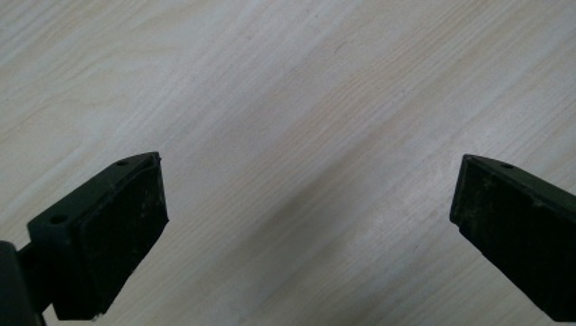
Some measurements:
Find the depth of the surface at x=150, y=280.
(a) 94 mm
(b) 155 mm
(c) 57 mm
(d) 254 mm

b

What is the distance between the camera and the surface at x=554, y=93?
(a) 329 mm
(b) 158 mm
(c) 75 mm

b

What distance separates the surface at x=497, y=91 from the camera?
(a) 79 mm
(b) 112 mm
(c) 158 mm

c

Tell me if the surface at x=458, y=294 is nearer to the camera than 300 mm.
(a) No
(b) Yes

b

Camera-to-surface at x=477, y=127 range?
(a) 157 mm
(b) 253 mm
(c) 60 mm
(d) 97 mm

a

